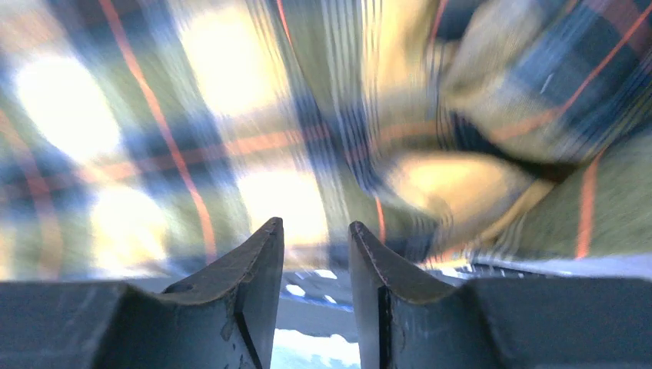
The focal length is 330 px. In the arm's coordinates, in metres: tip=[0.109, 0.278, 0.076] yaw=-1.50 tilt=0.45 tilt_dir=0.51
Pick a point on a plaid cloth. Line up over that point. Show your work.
Plaid cloth: at (207, 115)
Spot straight below the gripper: (339, 164)
Offset right in the picture ≈ -0.088 m
Offset up in the picture ≈ 0.028 m
Picture right, in the arm's axes = (cos(yaw), sin(yaw)) = (cos(-1.50), sin(-1.50)) = (0.071, -0.997)
Picture up, in the arm's axes = (-sin(yaw), cos(yaw)) = (0.997, 0.071)
Move = offset right × picture right + offset up × picture up = -0.088 × (0.071, -0.997) + 0.028 × (0.997, 0.071) = (0.022, 0.090) m
New position = tip + move = (0.109, 0.278) + (0.022, 0.090) = (0.131, 0.368) m
Distance to move = √(0.022² + 0.090²) = 0.093 m
Already lined up (within 0.02 m)? 0.093 ≥ 0.02, so no
